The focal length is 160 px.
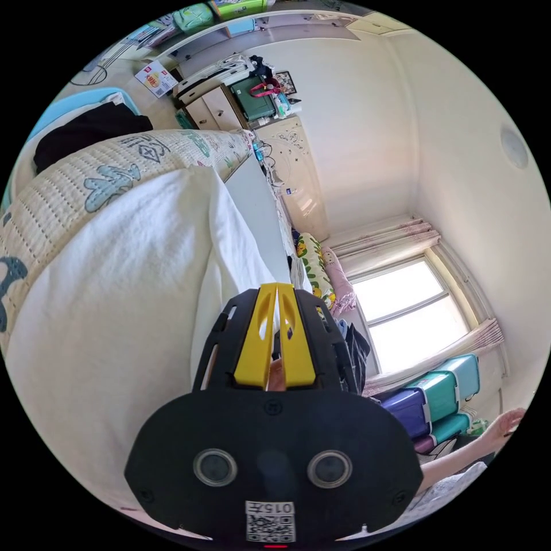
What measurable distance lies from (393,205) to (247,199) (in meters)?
2.908

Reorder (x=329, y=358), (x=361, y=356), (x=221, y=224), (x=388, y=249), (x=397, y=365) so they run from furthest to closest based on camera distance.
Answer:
(x=388, y=249)
(x=397, y=365)
(x=361, y=356)
(x=221, y=224)
(x=329, y=358)

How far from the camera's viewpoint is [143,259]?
0.290ft

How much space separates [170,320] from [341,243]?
2625 mm

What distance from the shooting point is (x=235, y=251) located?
0.189 metres

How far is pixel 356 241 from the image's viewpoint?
2.279 metres

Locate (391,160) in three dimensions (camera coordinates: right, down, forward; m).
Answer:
(1.640, -1.742, 1.587)

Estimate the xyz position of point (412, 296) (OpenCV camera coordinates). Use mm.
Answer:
(1901, 226, 1805)

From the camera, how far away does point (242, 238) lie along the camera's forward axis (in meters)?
0.213

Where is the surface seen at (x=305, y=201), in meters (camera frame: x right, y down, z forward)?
(0.386, -1.146, 2.147)

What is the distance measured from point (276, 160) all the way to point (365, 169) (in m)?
1.288

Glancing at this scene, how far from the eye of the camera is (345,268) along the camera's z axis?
214.3 centimetres

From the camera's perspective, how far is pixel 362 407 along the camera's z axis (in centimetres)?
4.2

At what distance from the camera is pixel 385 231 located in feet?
7.165

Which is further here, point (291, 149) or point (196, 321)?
point (291, 149)

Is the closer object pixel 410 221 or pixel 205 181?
pixel 205 181

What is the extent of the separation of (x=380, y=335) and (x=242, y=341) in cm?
219.7

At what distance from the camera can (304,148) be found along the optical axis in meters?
1.562

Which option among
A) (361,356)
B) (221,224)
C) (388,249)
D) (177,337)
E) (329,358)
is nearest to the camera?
(329,358)

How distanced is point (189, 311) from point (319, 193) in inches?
95.92

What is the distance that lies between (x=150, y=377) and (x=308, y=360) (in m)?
0.090

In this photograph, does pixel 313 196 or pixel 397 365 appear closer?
pixel 397 365

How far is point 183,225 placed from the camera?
13.6 cm
